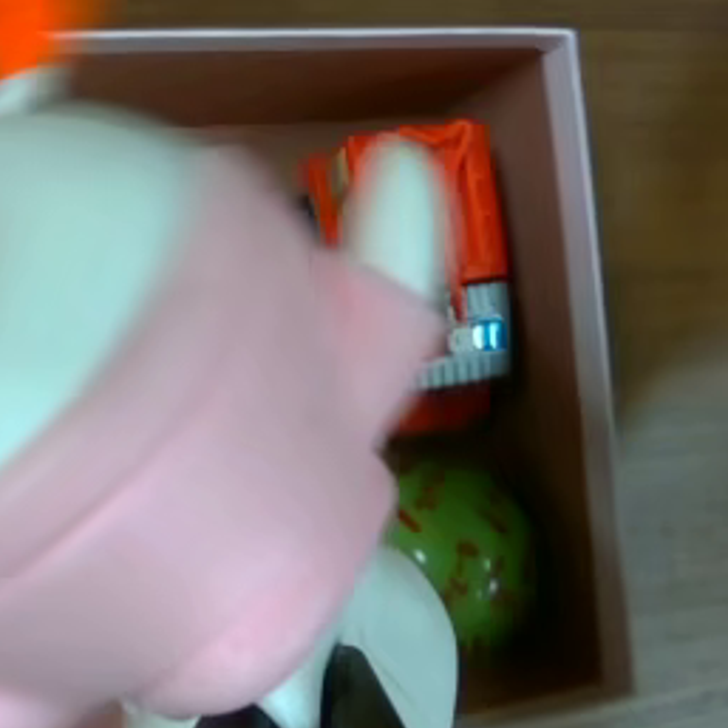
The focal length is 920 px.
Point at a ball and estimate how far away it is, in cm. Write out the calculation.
Position in the image: (463, 536)
Endpoints: (412, 462), (520, 621)
Size in pixels = sqrt((520 - 412)**2 + (621 - 462)**2) = 192 px
Actual size ~ 6.0 cm
Depth = focal length * actual size / size in pixels = 920 * 6.0 / 192 = 28.8 cm
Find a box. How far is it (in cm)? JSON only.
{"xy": [273, 89], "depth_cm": 28.3}
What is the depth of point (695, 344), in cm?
37.7
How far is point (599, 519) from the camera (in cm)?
26.5
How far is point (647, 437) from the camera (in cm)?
37.0
